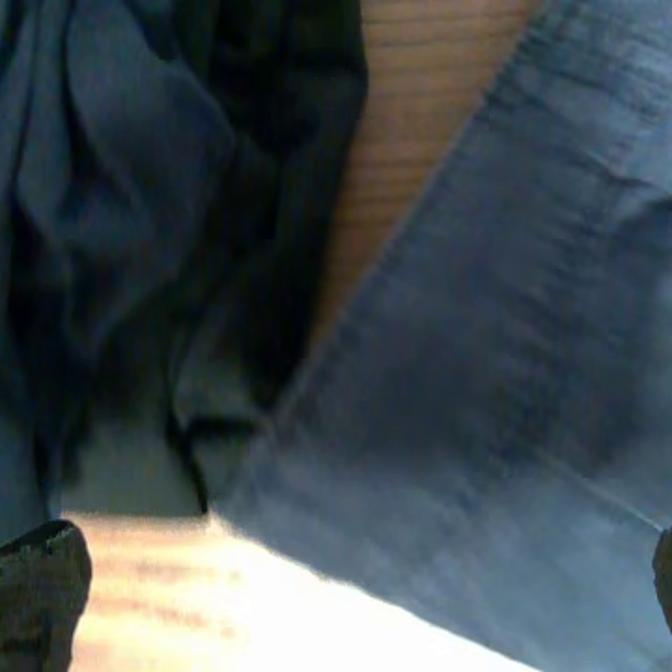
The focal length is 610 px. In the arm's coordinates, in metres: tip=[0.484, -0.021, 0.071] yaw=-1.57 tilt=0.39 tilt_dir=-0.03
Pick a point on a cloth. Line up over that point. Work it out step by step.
Cloth: pixel (650, 342)
Going straight down, the gripper lands at: (367, 436)
Offset right in the picture ≈ 0.079 m
Offset up in the picture ≈ 0.028 m
Picture right, in the arm's axes = (cos(yaw), sin(yaw)) = (cos(-1.57), sin(-1.57)) = (0.001, -1.000)
Picture up, in the arm's axes = (-sin(yaw), cos(yaw)) = (1.000, 0.001)
Move = offset right * picture right + offset up * picture up = 0.079 * (0.001, -1.000) + 0.028 * (1.000, 0.001) = (0.028, -0.079) m
Goal = tip + move = (0.484, -0.021) + (0.028, -0.079) = (0.512, -0.100) m
Distance to move = sqrt(0.028^2 + (-0.079)^2) = 0.084 m
Lined up already (within 0.02 m)? 0.084 >= 0.02, so no
